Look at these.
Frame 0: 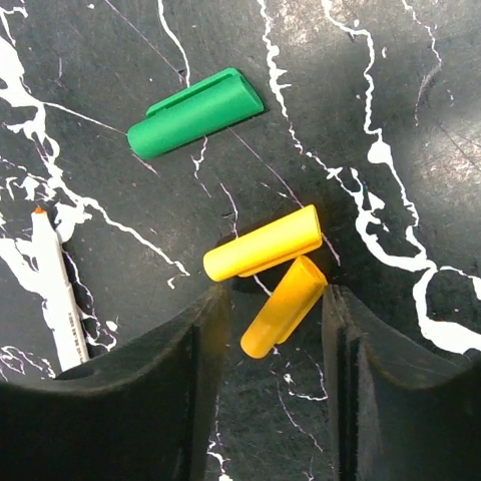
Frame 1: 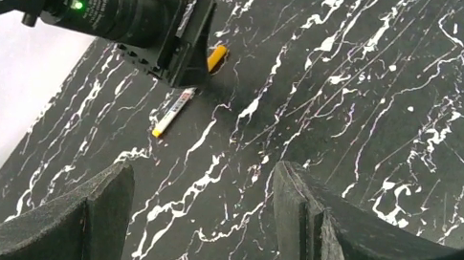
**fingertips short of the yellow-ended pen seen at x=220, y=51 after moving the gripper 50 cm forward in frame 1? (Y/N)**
N.

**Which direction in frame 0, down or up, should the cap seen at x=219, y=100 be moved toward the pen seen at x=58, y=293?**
Down.

